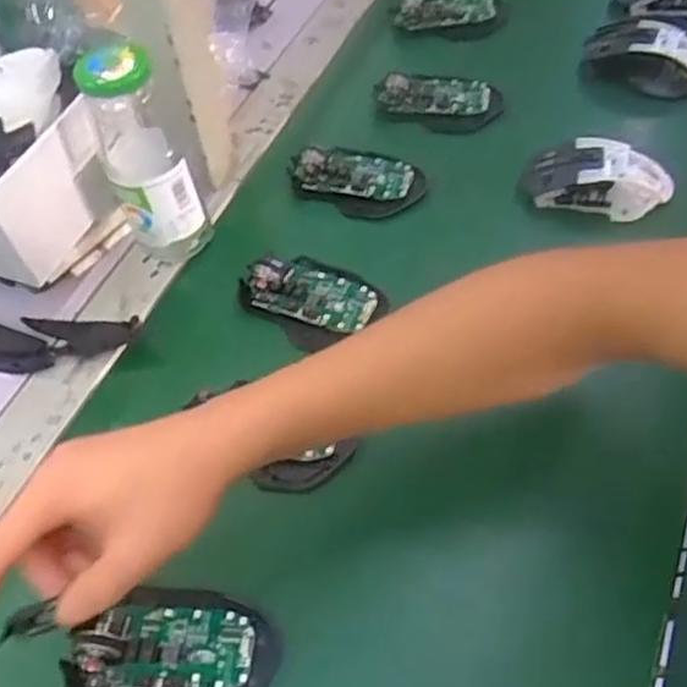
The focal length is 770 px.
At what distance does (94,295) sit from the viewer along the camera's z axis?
0.607 m

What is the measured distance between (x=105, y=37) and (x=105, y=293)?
19.2cm

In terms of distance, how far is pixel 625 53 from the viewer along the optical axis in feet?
2.180

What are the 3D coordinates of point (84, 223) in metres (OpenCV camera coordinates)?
(-0.198, -0.092, 0.592)

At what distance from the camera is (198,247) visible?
627 millimetres

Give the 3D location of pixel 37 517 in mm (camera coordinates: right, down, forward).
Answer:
(-141, 80, 356)

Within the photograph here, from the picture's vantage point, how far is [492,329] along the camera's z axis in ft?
1.277

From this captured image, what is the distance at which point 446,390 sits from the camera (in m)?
0.398

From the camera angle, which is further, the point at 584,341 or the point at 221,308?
the point at 221,308

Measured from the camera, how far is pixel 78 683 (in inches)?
16.69

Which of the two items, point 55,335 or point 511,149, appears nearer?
point 55,335

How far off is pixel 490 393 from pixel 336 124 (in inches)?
14.38

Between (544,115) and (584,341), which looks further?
(544,115)

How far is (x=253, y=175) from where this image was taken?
68.5cm

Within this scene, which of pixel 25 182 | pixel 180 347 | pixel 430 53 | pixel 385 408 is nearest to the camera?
pixel 385 408

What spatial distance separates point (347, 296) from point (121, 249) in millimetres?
200

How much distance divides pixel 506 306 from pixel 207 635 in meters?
0.248

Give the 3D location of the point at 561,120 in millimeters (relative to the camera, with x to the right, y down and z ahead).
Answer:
(193, -197, 677)

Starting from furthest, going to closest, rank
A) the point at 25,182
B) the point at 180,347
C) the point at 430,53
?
1. the point at 430,53
2. the point at 180,347
3. the point at 25,182

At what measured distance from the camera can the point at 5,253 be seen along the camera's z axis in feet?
1.755

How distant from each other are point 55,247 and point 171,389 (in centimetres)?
14.8

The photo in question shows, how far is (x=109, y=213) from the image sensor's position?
61.1cm

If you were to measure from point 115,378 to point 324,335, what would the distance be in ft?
0.531
